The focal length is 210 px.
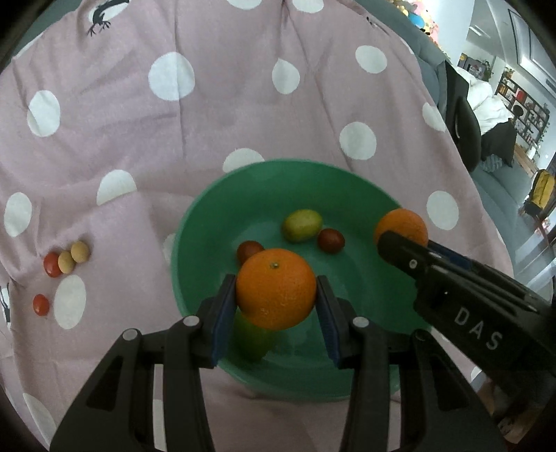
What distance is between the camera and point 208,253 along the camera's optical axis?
0.578 ft

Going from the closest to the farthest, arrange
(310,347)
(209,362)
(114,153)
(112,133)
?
(209,362)
(310,347)
(112,133)
(114,153)

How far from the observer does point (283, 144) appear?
33.7 cm

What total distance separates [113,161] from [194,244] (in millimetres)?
221

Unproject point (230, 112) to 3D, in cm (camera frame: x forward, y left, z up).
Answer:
(29.8, 7.6, 18.3)

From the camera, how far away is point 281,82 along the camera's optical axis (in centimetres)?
31.2

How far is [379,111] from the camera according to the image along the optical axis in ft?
1.02

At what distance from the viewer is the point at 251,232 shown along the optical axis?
0.752ft

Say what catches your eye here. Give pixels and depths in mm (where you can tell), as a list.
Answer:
- green bowl [194, 223]: 152 mm
- yellow-green fruit [302, 225]: 220 mm
- green fruit [252, 338]: 146 mm
- dark chair [465, 125]

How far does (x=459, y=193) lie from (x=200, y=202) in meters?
0.41

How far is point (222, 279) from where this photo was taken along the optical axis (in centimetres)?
19.0

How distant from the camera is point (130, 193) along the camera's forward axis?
8.64 inches

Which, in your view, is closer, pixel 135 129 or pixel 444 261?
pixel 444 261

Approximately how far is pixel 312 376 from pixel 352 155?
0.32 m

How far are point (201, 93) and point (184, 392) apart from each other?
32.6 cm

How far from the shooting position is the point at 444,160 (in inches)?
11.36

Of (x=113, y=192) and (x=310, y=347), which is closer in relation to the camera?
(x=310, y=347)

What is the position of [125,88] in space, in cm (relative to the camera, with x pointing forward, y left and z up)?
(17.5, 19.7, 17.9)
